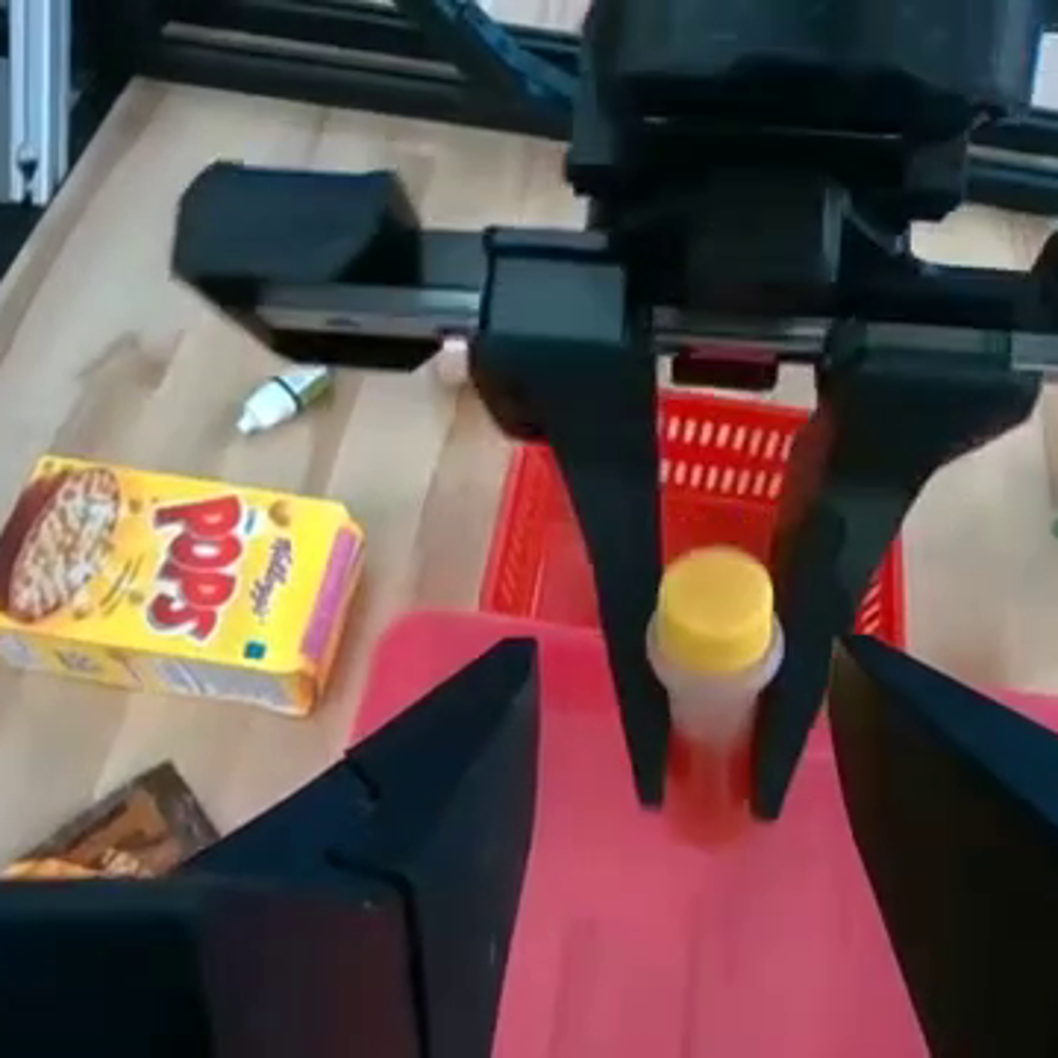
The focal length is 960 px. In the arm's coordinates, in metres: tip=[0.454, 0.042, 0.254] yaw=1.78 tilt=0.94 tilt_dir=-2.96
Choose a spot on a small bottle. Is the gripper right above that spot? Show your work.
Small bottle: pixel (715, 636)
Going straight down, the gripper lands at: (622, 990)
Gap right in the picture ≈ 0.003 m
Gap up in the picture ≈ 0.015 m
Picture right, in the arm's axes = (cos(yaw), sin(yaw)) = (cos(1.78), sin(1.78)) = (-0.208, 0.978)
Picture up, in the arm's axes = (-sin(yaw), cos(yaw)) = (-0.978, -0.208)
Move = gap right × picture right + gap up × picture up = 0.003 × (-0.208, 0.978) + 0.015 × (-0.978, -0.208) = (-0.015, 0.000) m
New position = tip + move = (0.454, 0.042) + (-0.015, 0.000) = (0.439, 0.042) m
Length of the move = √((-0.015)² + 0.000²) = 0.015 m
Lined up (within 0.02 m)? 0.015 < 0.02, so yes
